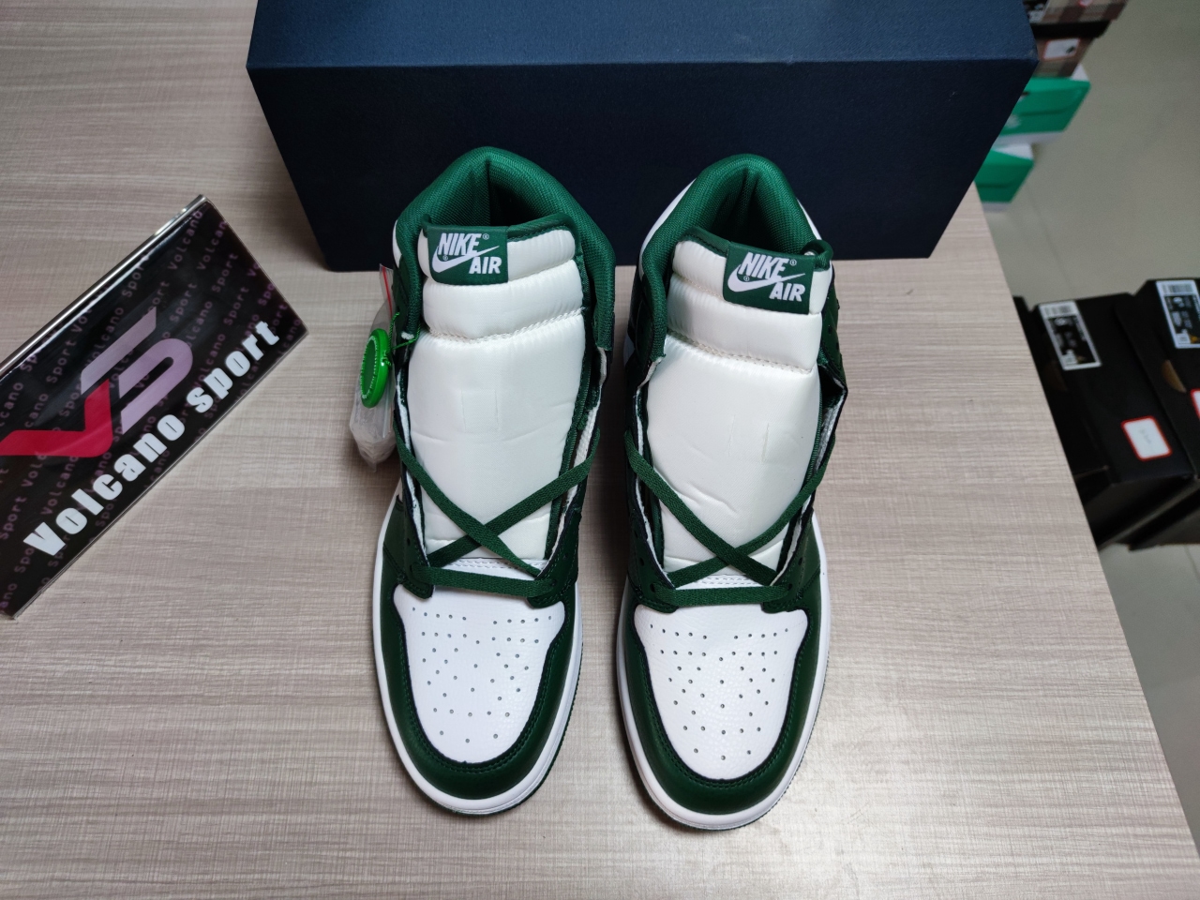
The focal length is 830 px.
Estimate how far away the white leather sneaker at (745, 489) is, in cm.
36.9
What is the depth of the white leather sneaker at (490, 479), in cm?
36.9
